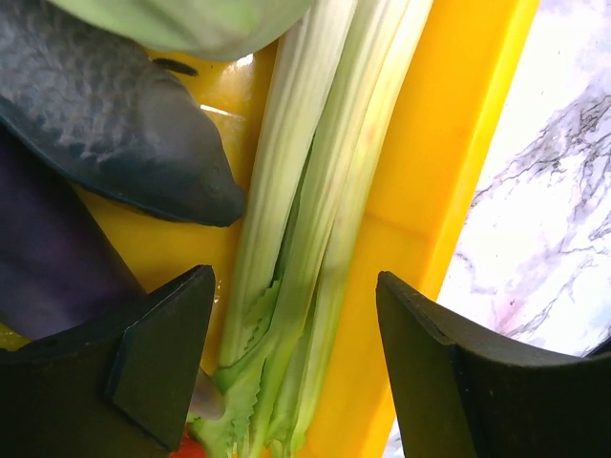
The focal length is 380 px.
pixel x=361, y=368 z distance from camera (cm): 16.3
estimated depth of pixel x=247, y=353 (cm): 16.4
farther of the purple eggplant at pixel x=43, y=258 and the pale-green leek at pixel x=315, y=191: pale-green leek
Euclidean distance the purple eggplant at pixel x=43, y=258 to the pale-green leek at pixel x=315, y=191 (cm): 9.3
distance from camera to pixel x=367, y=153 (cm): 15.3
range offset pixel x=325, y=122 behind pixel x=59, y=162 (cm): 4.6
pixel x=305, y=133 vs pixel x=22, y=274 depth delta (cm): 4.0
